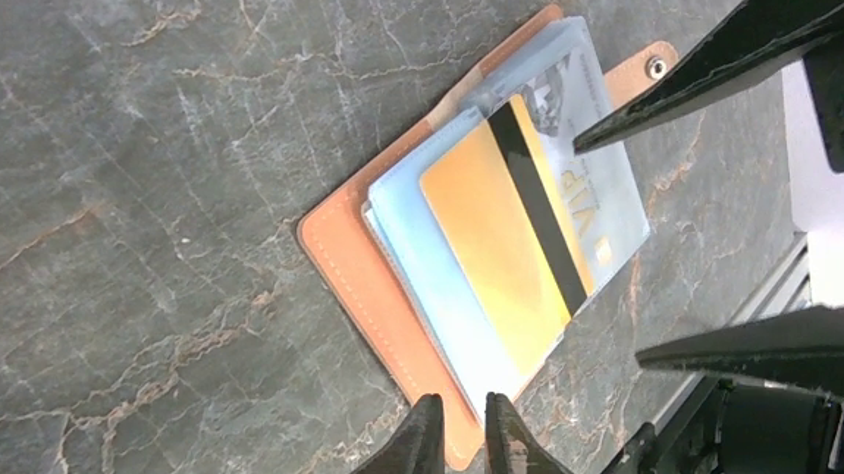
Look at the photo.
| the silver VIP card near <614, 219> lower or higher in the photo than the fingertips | higher |
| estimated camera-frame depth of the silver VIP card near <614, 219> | 26 centimeters |
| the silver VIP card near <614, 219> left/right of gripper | right |
